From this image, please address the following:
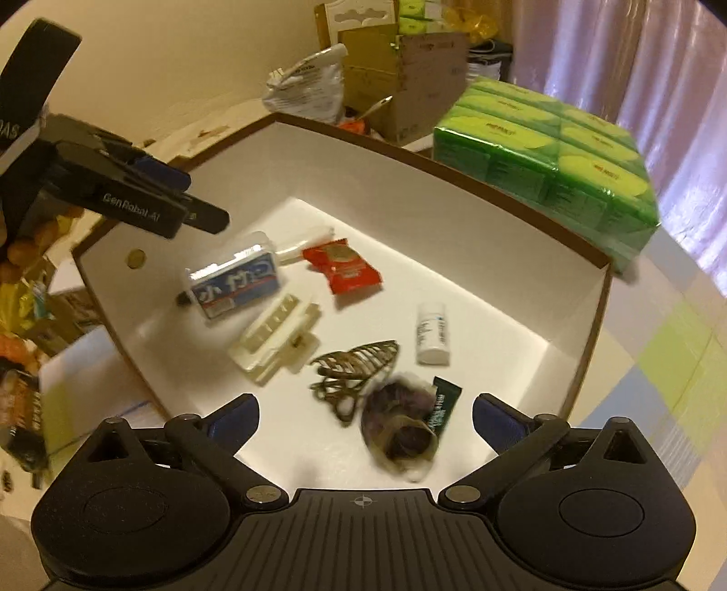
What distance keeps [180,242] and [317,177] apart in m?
0.16

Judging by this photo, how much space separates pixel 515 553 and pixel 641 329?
1.217ft

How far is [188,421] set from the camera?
8.5 centimetres

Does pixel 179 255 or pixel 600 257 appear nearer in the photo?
pixel 600 257

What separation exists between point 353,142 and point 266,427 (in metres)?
0.25

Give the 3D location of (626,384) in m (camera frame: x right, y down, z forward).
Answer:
(0.255, 0.067, 0.250)

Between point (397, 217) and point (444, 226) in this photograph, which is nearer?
point (444, 226)

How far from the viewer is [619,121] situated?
32.94 inches

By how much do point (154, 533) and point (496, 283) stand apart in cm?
28.9

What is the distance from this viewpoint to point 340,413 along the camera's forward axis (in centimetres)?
25.3

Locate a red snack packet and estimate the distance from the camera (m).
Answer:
(345, 270), 0.296 m

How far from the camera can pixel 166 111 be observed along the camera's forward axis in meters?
1.09

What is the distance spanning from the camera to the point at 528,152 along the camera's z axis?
287 mm

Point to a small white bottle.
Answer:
(432, 332)

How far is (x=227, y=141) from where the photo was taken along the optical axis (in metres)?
0.28

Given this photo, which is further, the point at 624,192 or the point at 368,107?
the point at 368,107

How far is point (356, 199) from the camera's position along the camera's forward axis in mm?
325

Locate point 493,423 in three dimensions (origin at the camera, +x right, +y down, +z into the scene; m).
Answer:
(0.048, 0.040, 0.114)

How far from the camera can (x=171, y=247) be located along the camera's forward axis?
0.30 m

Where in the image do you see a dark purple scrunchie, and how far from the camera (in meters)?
(402, 430), 0.210 meters
